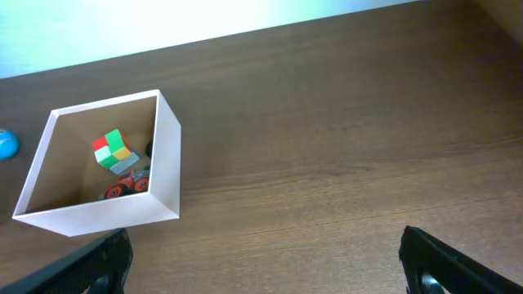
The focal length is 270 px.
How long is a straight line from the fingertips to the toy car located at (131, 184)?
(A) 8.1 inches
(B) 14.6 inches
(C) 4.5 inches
(B)
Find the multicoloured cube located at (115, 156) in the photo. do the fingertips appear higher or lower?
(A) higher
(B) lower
(B)
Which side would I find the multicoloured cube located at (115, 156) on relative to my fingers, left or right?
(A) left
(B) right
(A)
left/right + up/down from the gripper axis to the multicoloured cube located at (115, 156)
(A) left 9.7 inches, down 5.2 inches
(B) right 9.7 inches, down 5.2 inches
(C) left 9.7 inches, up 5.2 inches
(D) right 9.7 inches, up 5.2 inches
(A)
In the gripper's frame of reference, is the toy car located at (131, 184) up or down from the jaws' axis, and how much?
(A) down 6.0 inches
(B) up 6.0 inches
(A)
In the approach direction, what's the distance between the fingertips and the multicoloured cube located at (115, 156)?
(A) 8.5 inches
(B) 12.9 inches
(B)
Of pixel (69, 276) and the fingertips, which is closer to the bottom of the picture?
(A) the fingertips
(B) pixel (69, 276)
(B)
